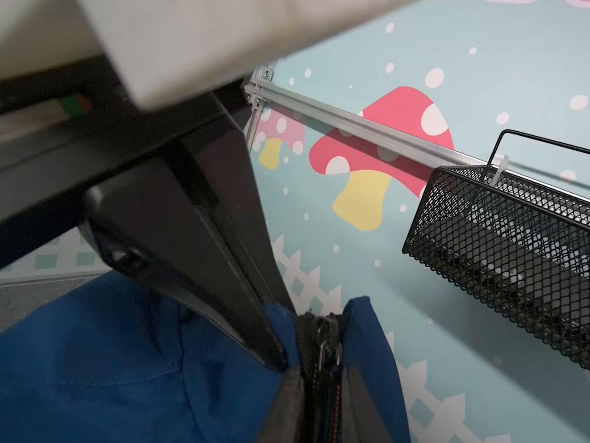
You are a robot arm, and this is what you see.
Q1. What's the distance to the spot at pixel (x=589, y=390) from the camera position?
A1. About 11.7 inches

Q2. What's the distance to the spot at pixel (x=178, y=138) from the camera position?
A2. About 3.4 inches

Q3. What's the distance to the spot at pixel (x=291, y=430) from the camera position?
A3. About 2.8 inches

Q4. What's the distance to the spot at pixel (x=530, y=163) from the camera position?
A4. About 13.4 inches

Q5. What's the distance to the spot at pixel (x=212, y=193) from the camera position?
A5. About 3.6 inches

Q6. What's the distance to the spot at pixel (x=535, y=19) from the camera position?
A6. About 13.4 inches

